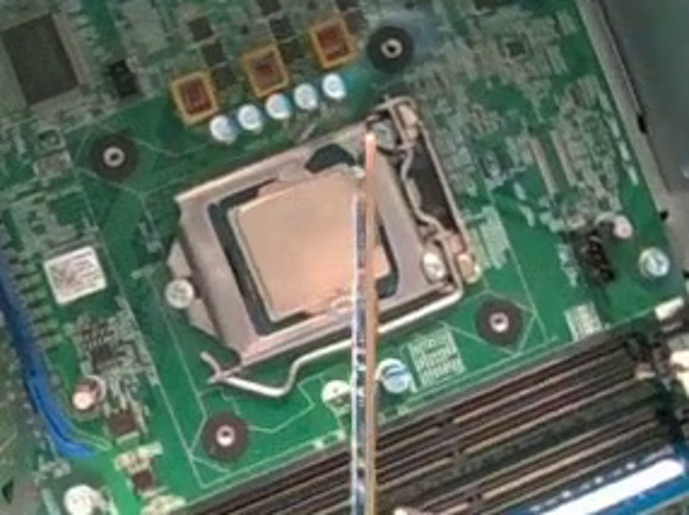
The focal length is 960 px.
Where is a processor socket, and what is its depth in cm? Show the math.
Location: (263, 246)
Endpoints: (187, 312), (450, 198)
Size in pixels = √((450 - 187)² + (312 - 198)²) = 287 px
Real size ≈ 7.2 cm
Distance from the camera = focal length × real size / size in pixels = 960 × 7.2 / 287 = 24.1 cm
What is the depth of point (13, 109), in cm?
23.7
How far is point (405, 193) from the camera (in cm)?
24.0
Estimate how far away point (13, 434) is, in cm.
20.0
